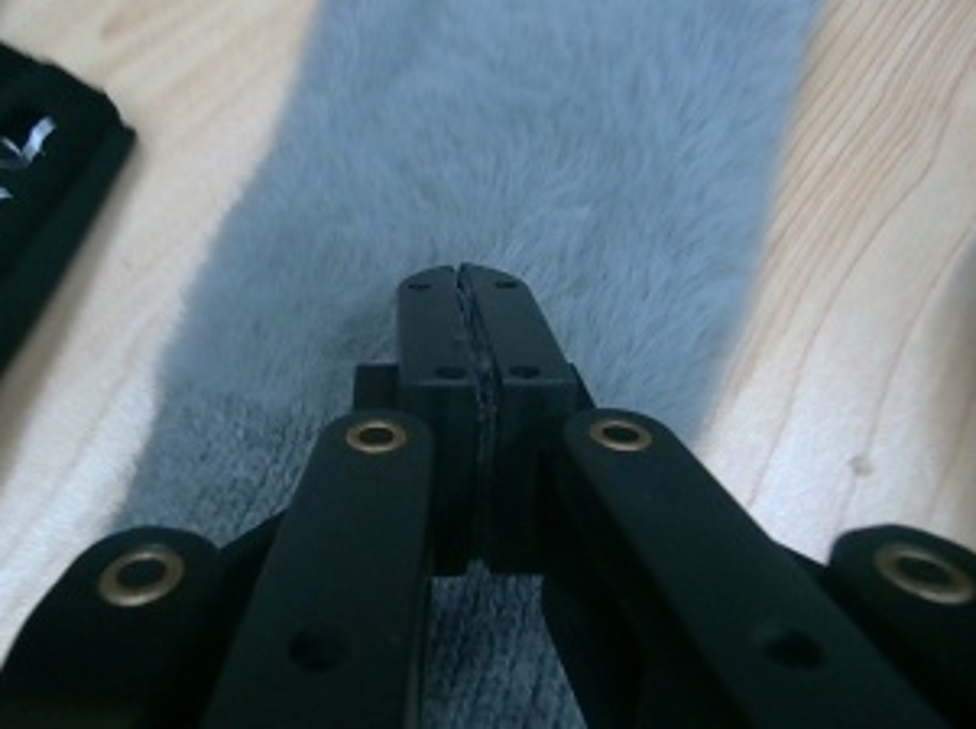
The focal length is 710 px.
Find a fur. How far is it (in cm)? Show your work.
Location: (536, 121)
Endpoints: (251, 182), (744, 309)
Span in the image = sqrt((744 - 251)^2 + (309 - 182)^2) = 509 px
True span ≈ 10.7 cm
Distance from the camera = focal length * true span / span in the image = 710 * 10.7 / 509 = 14.9 cm
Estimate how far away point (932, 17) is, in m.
0.17
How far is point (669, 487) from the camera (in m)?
0.07
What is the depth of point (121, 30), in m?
0.16
